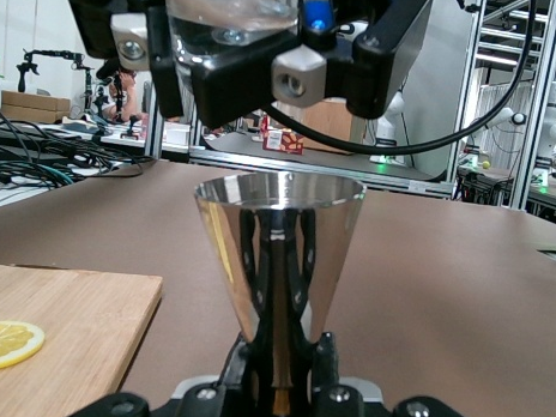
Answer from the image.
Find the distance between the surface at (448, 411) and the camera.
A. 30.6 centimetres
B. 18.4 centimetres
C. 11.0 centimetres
C
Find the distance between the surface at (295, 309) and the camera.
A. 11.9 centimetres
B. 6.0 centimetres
A
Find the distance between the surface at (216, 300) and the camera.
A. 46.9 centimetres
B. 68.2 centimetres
A
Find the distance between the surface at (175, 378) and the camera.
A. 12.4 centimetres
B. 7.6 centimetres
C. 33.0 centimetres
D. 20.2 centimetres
C
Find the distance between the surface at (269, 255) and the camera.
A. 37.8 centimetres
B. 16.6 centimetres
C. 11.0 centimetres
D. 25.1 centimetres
C
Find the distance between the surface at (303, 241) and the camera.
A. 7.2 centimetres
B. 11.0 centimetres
B
